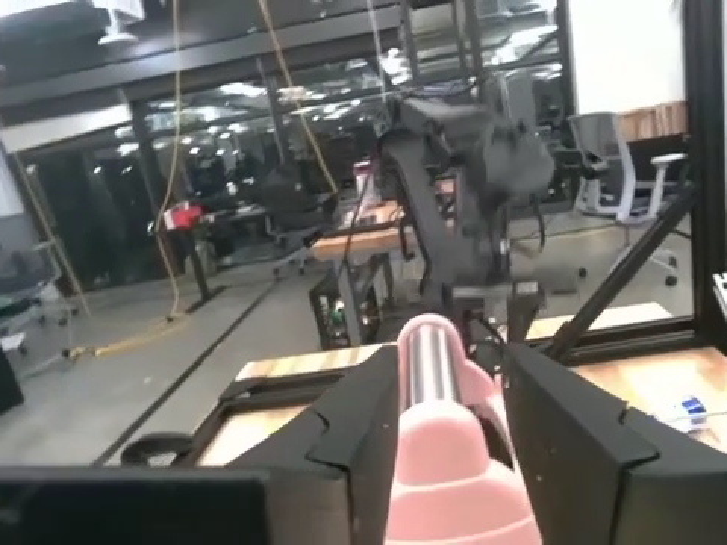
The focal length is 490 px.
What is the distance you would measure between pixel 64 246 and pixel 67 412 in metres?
2.595

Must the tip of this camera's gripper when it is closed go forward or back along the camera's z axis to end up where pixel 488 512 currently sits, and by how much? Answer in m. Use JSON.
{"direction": "forward", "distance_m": 0.081}

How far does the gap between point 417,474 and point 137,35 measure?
5.305 meters

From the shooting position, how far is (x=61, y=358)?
4.179 m

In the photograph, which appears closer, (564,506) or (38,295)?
(564,506)

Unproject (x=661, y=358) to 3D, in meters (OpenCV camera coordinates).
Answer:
(0.417, 0.120, 0.645)

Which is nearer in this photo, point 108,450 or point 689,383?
point 689,383

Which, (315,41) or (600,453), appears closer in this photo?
(600,453)

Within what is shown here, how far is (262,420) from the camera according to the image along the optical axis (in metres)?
0.747

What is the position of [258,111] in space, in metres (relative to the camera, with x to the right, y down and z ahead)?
(-0.941, -1.465, 4.571)

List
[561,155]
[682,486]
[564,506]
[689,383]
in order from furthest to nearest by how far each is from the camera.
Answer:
[561,155], [689,383], [564,506], [682,486]

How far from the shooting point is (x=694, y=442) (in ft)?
0.193

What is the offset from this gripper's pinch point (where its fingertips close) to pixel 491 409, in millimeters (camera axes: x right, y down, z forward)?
(53, 59, 167)

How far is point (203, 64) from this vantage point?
4.534 metres

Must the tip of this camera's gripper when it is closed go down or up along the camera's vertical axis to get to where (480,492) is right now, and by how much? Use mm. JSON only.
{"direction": "down", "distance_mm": 66}

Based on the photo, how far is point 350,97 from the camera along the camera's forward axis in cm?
436.7

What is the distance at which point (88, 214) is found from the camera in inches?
198.28

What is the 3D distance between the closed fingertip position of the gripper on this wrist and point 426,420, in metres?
0.085

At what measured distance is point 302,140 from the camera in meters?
4.557

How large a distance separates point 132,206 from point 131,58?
1346 millimetres

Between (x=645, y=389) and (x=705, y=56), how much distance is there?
417 millimetres

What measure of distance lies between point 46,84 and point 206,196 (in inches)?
68.22

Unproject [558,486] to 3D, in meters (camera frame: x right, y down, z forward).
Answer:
(0.031, 0.034, 0.074)

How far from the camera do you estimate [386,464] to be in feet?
0.273

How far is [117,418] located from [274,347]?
0.966m

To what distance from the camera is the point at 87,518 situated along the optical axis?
0.123ft

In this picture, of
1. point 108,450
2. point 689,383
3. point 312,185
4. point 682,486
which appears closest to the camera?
point 682,486
